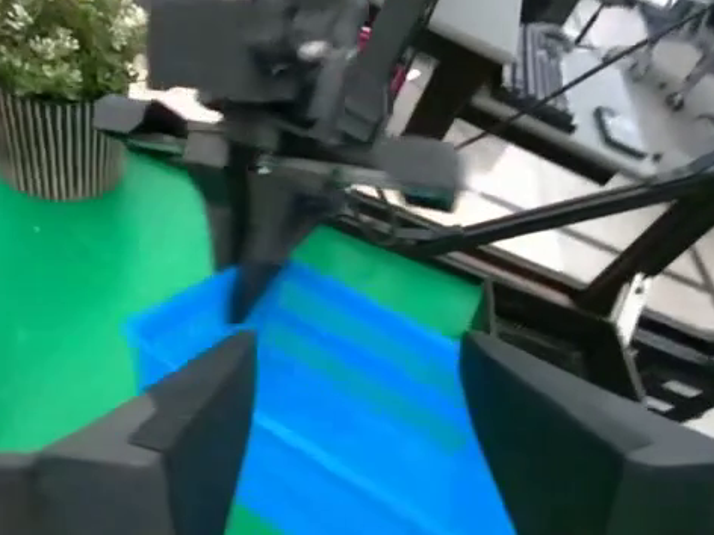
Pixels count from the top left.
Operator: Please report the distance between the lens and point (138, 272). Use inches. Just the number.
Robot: 18.1
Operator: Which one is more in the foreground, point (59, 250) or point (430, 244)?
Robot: point (59, 250)
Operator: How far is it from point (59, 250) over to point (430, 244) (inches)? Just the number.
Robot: 16.6
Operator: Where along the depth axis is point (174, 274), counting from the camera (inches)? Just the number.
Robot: 18.7
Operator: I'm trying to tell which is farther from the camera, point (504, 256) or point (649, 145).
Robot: point (649, 145)
